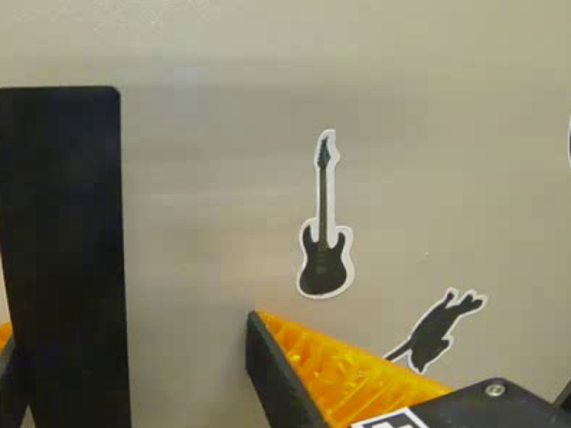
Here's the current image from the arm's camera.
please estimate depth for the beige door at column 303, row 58 The camera is 12.9 centimeters from the beige door at column 303, row 58.
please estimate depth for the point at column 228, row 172 The camera is 13.2 centimeters from the point at column 228, row 172.
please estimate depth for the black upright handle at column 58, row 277 The camera is 10.9 centimeters from the black upright handle at column 58, row 277.
